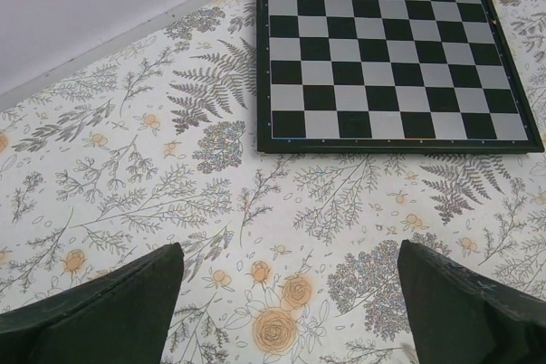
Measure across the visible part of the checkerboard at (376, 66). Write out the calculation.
Real size ≈ 31.0 cm
Edge pixels: (259, 66), (512, 66)
Size in the image = 512 − 259 = 253 px
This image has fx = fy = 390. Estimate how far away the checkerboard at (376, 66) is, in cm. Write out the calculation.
Depth = focal length × real size / size in the image = 390 × 31.0 / 253 = 47.8 cm
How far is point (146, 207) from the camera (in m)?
0.387
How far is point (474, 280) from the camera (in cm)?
10.1
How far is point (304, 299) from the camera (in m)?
0.362
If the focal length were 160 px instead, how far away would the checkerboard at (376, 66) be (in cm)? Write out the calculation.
Depth = focal length × real size / size in the image = 160 × 31.0 / 253 = 19.6 cm
